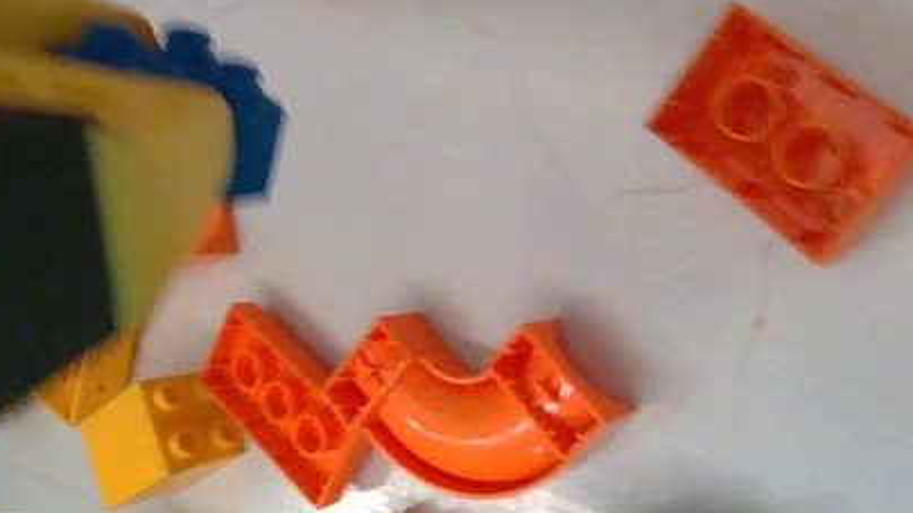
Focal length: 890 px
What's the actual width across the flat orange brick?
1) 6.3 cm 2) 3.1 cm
2)
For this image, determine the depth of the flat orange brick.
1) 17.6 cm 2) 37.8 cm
1)
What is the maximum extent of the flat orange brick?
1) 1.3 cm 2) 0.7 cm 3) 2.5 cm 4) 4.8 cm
4)
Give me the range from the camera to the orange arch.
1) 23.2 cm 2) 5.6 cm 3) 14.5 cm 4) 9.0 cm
1)
